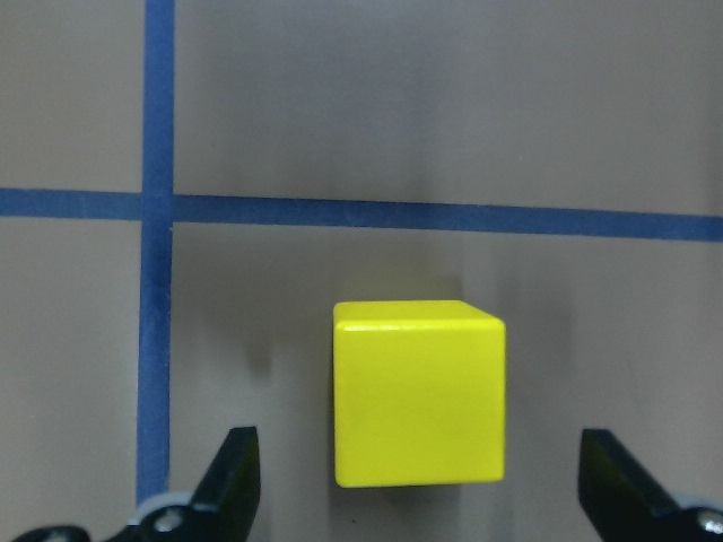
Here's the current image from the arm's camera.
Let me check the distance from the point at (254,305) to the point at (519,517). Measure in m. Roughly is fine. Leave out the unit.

0.13

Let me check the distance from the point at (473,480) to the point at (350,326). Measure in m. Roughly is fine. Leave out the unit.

0.06

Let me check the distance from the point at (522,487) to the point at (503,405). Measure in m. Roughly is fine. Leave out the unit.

0.07

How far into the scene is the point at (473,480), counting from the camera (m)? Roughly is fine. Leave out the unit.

0.15

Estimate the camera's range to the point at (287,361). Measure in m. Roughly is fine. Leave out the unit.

0.19

